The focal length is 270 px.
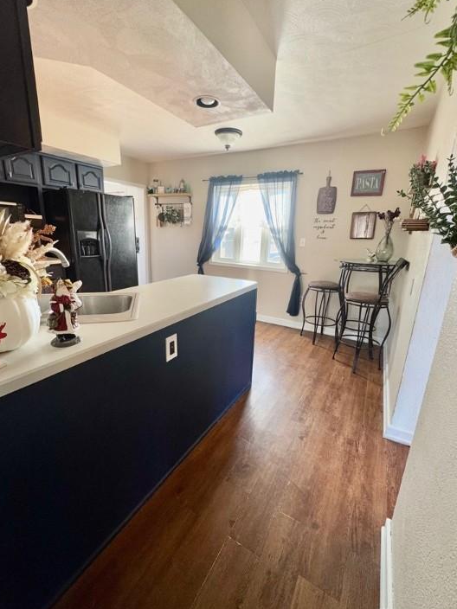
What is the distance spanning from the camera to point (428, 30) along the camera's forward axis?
4.80ft

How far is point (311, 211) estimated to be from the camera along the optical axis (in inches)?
140

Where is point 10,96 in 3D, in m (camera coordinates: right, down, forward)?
(-0.54, -0.52, 0.63)

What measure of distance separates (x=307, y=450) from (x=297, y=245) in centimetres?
268

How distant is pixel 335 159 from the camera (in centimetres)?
328

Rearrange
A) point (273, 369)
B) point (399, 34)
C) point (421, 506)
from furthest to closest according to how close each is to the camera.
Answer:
point (273, 369)
point (399, 34)
point (421, 506)

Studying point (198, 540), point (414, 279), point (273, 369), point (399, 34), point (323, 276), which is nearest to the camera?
point (198, 540)

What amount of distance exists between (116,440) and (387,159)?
3702 millimetres

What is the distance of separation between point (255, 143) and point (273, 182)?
21.8 inches

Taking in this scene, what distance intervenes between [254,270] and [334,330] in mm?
1455

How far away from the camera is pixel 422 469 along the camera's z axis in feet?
2.81

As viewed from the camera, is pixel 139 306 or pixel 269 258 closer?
pixel 139 306

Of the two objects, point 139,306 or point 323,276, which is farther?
point 323,276

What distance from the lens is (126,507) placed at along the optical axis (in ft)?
4.21

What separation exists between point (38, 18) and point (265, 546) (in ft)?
8.50

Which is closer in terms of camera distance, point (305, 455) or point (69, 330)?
point (69, 330)

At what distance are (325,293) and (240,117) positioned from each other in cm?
237

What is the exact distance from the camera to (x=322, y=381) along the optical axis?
258 cm

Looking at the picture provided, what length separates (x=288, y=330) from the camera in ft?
12.8

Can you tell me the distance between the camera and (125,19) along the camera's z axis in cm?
111

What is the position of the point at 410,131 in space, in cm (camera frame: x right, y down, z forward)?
(196, -186, 287)

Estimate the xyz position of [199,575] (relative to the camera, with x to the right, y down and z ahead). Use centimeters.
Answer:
(-12, 112, 112)

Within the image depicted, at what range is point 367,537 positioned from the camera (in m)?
1.30
